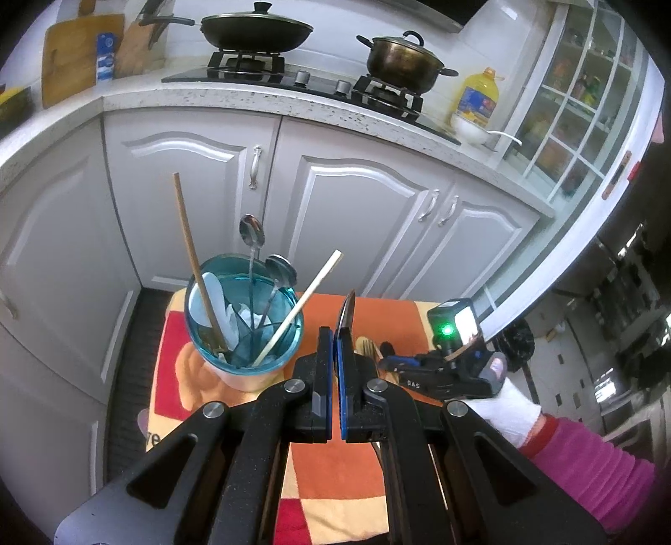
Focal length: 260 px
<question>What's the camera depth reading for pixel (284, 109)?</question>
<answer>Looking through the camera, pixel (284, 109) is about 16.1 inches away.</answer>
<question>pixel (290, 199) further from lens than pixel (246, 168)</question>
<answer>yes</answer>
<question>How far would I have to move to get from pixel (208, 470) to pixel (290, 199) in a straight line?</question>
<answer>Straight-line distance, pixel (208, 470) to pixel (290, 199): 23.6 inches.</answer>
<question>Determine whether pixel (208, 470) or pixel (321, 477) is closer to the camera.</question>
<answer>Out of pixel (208, 470) and pixel (321, 477), closest to the camera is pixel (208, 470).</answer>
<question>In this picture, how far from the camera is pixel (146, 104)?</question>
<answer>Seen from the camera, pixel (146, 104) lies at a depth of 13.2 inches.</answer>
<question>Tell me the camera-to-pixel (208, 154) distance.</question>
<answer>From the viewpoint of this photo, pixel (208, 154) is 18.7 inches away.</answer>
